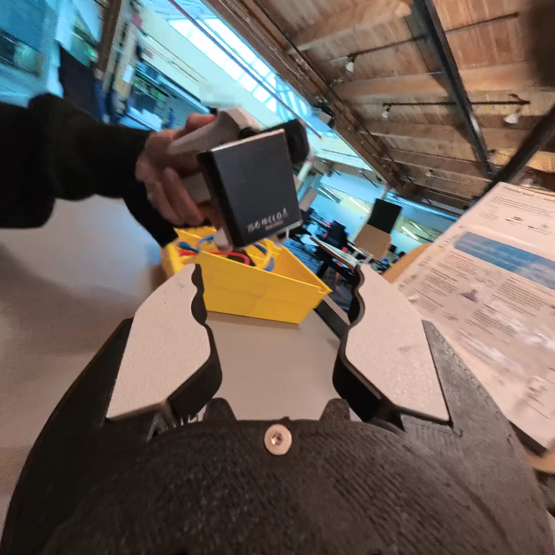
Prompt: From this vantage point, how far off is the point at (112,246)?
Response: 15.7 in

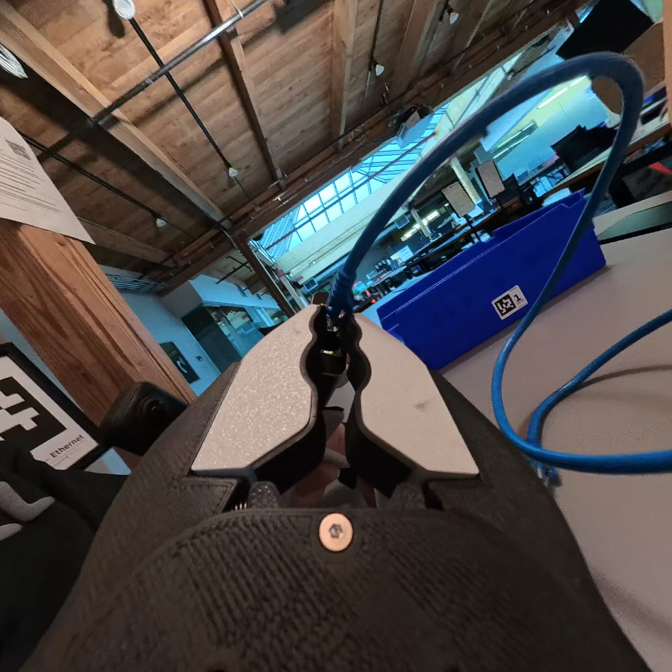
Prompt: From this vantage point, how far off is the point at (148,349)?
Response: 32.0 in

